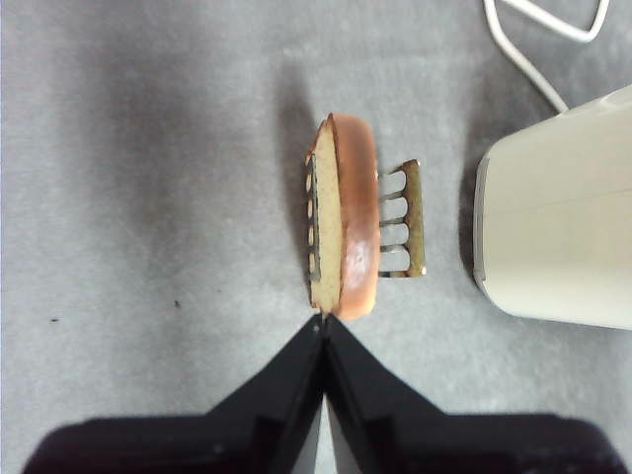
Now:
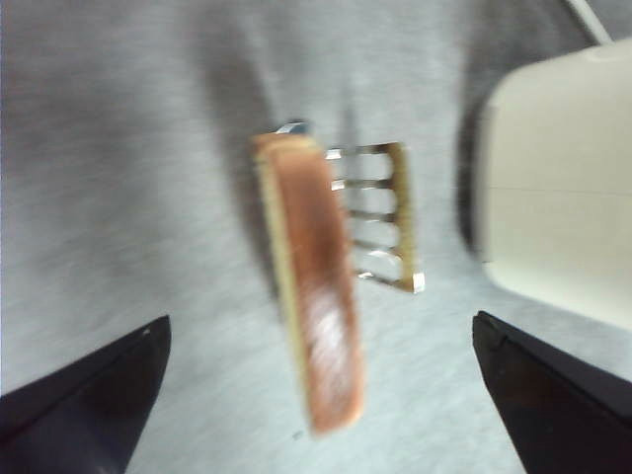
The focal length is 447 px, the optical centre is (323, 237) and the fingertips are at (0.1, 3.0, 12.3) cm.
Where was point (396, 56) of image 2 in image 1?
[414, 118]
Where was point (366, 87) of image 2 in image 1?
[391, 135]
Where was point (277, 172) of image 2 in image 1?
[333, 123]
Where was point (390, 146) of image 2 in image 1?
[406, 165]
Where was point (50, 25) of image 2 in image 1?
[179, 61]
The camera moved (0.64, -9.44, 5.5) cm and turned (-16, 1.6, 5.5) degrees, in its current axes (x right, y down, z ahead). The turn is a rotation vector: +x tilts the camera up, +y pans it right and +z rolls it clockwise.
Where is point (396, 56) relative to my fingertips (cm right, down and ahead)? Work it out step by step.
Match in image 1: (414, 118)
Lens distortion: small
Without the rotation = (414, 118) rotated by (16, -1.6, -5.5) degrees = (392, -38)
Disparity in y = -38 - 56 = -94 px
Pixels from centre = -38 - 237 = -275 px
Depth = (focal length * move down - pixels from centre * move ahead) / disparity = (447 * (-9.44) - (-275) * 5.5) / (-94) = (-4219.68 - (-1512.5)) / (-94) = -2707.18 / (-94) = 28.8 cm
Right of the camera = (x - centre x) * depth / focal length = (396 - 323) * 28.8 / 447 = 4.7 cm
Down from the camera = (y - centre y) * depth / focal length = (56 - 237) * 28.8 / 447 = -11.7 cm
Offset = (right, down, depth) - fingertips = (4.7, -11.7, 28.8) - (0.1, 3.0, 12.3) = (4.6, -14.7, 16.5) cm
Would closing now pinch that exact spot? no
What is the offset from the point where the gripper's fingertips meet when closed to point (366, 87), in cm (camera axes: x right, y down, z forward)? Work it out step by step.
Match in image 1: (391, 135)
Lens distortion: small
Without the rotation = (391, 135) rotated by (16, -1.6, -5.5) degrees = (368, -15)
Disparity in y = -15 - 87 = -102 px
Pixels from centre = -15 - 237 = -252 px
Depth = (focal length * move down - pixels from centre * move ahead) / disparity = (447 * (-9.44) - (-252) * 5.5) / (-102) = (-4219.68 - (-1386)) / (-102) = -2833.68 / (-102) = 27.8 cm
Right of the camera = (x - centre x) * depth / focal length = (366 - 323) * 27.8 / 447 = 2.7 cm
Down from the camera = (y - centre y) * depth / focal length = (87 - 237) * 27.8 / 447 = -9.3 cm
Offset = (right, down, depth) - fingertips = (2.7, -9.3, 27.8) - (0.1, 3.0, 12.3) = (2.6, -12.3, 15.5) cm
Would closing now pinch that exact spot? no
